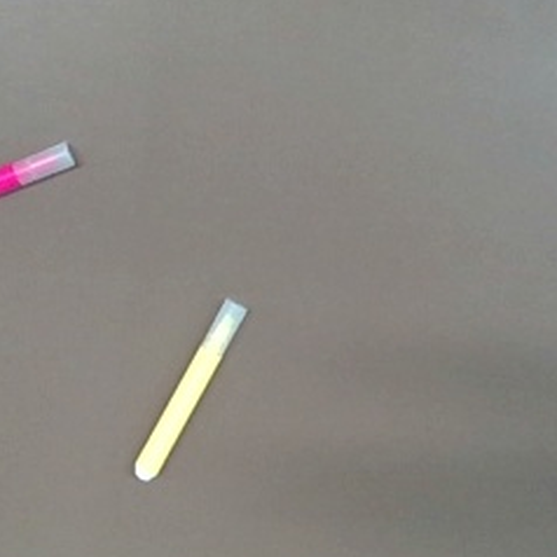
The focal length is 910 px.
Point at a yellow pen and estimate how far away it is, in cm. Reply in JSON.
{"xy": [211, 349], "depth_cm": 58.4}
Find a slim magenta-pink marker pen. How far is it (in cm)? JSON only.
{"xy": [57, 157], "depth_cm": 56.0}
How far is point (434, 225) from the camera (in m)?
0.57
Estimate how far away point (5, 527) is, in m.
0.62
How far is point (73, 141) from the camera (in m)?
0.56
